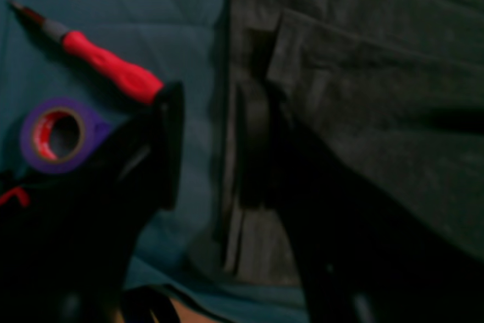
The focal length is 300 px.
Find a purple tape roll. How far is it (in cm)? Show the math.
Location: (59, 107)
Opposite edges: (29, 165), (87, 107)
Apparent span = sqrt((87 - 29)^2 + (165 - 107)^2) = 82 px
Real span: about 5.0 cm
Depth = focal length * real span / apparent span = 300 * 5.0 / 82 = 18.3 cm
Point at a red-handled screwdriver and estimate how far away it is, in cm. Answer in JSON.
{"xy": [132, 78], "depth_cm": 19.5}
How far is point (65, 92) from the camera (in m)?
0.21
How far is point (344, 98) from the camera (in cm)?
18.4
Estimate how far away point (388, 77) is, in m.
0.18
